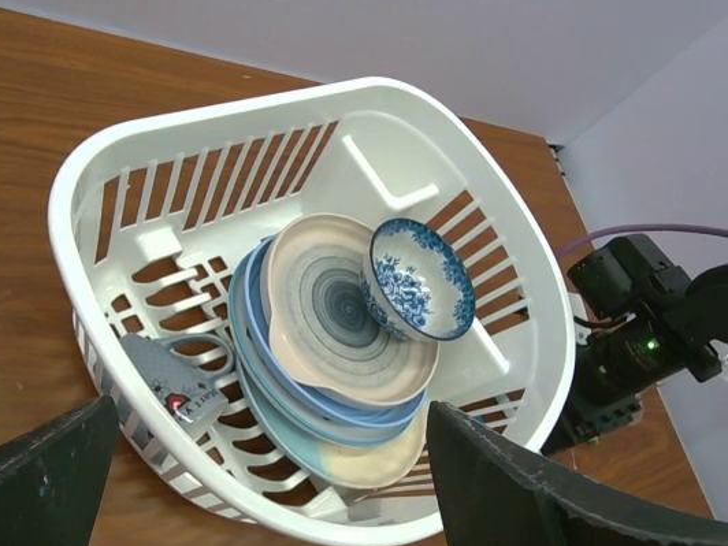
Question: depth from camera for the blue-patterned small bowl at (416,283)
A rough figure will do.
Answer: 516 mm

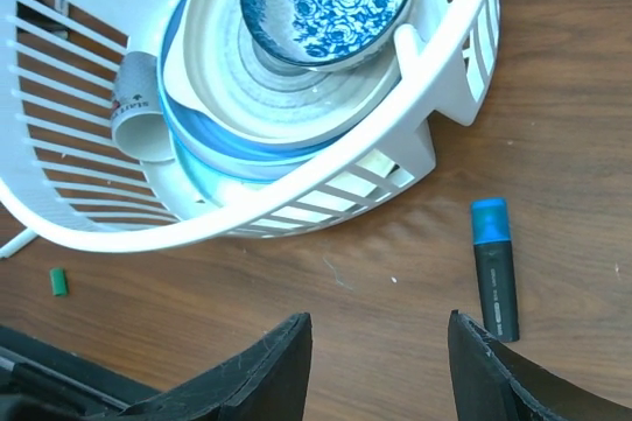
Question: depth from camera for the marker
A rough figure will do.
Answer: 332 mm

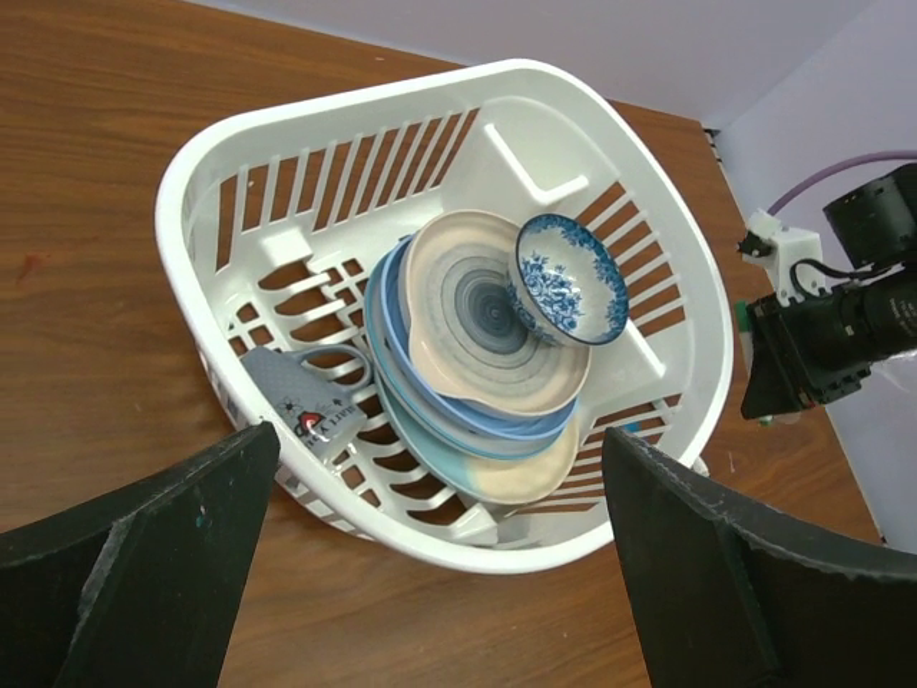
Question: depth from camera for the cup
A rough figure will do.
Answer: 363 mm

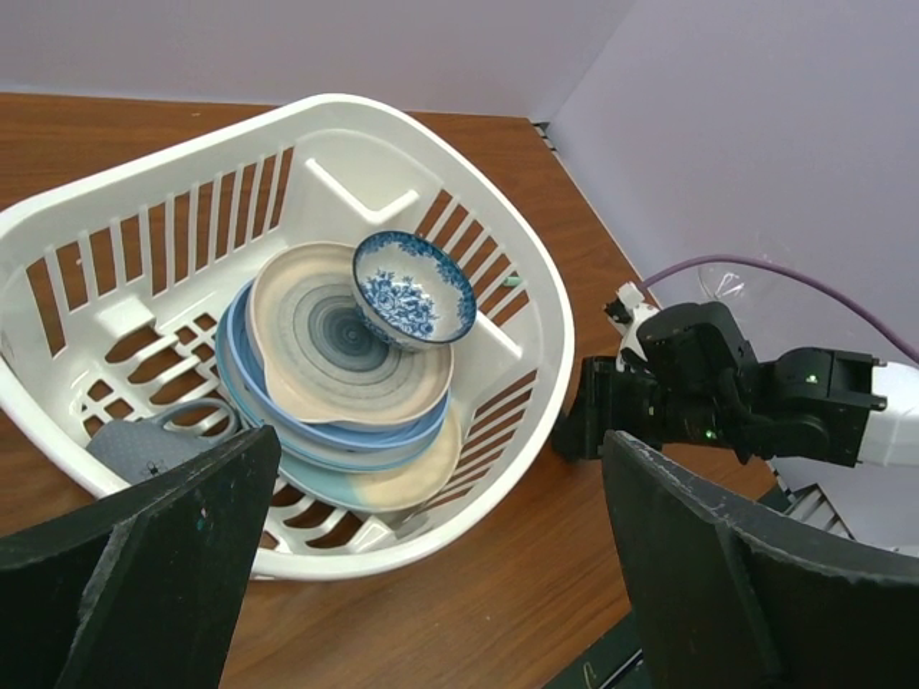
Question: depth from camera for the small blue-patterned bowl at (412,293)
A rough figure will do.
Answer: 534 mm

